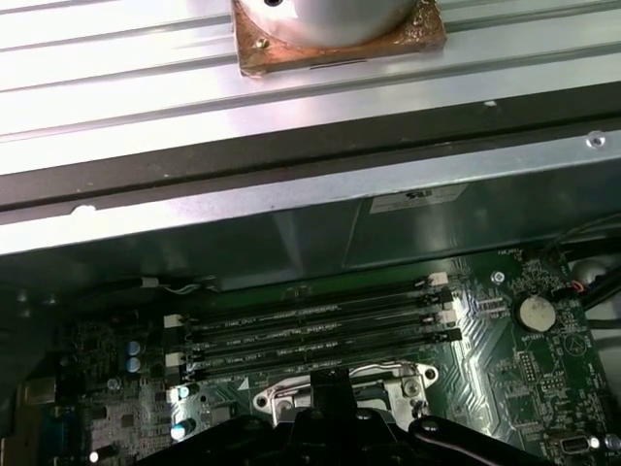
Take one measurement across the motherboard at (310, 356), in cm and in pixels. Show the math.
Physical size ≈ 30.3 cm
Opposite edges: (58, 357), (597, 356)
Size in pixels = √((597 − 58)² + (357 − 356)²) = 539 px
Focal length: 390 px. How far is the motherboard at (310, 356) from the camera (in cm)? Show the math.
Depth = focal length × physical size ÷ size in pixels = 390 × 30.3 ÷ 539 = 21.9 cm
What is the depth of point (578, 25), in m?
0.293
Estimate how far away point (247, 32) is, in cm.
28.9
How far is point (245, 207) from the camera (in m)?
0.083
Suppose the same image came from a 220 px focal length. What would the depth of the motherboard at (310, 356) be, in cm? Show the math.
Depth = focal length × physical size ÷ size in pixels = 220 × 30.3 ÷ 539 = 12.4 cm
